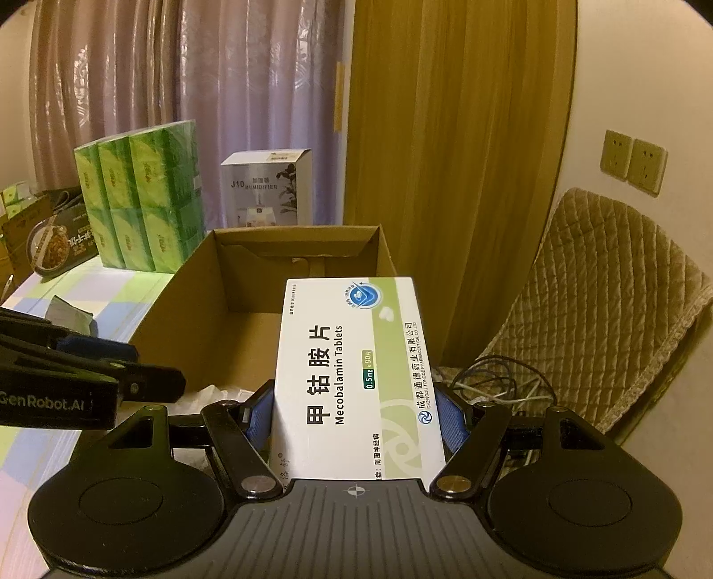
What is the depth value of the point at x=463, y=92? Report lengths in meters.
Estimated at 0.54 meters.

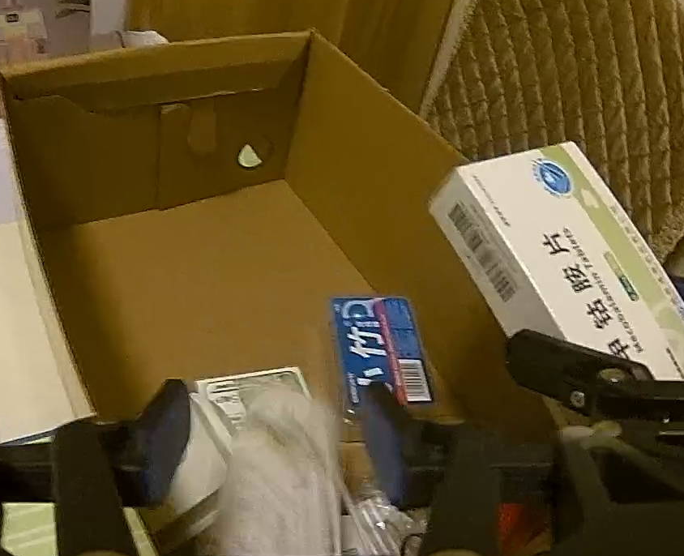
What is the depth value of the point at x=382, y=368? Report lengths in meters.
Estimated at 0.32 meters.

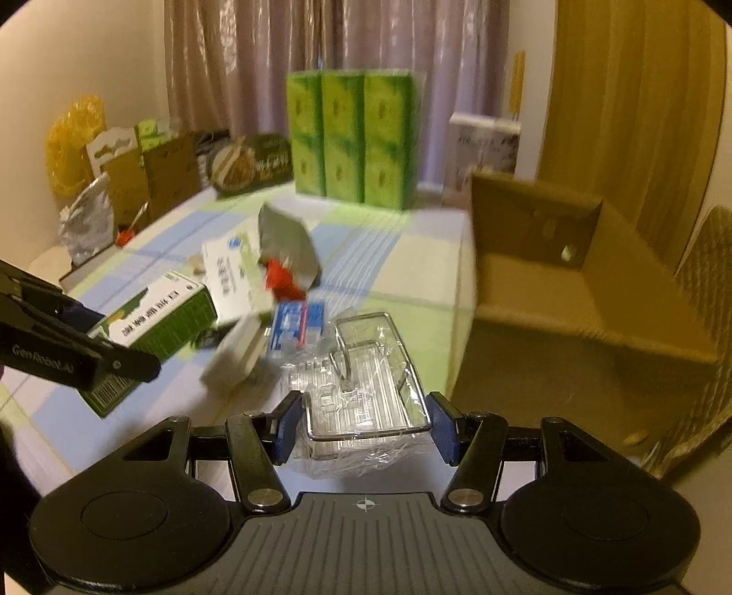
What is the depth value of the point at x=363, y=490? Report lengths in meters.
Estimated at 0.23 meters.

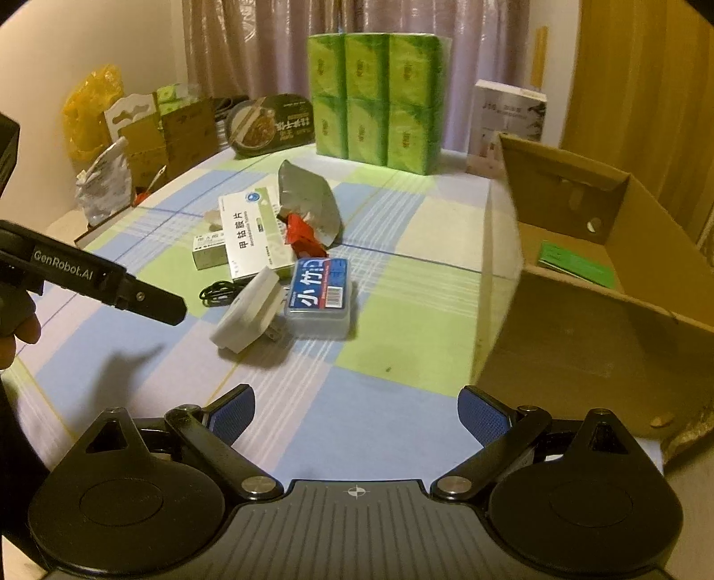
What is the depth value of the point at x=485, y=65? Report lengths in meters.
Estimated at 1.06 meters.

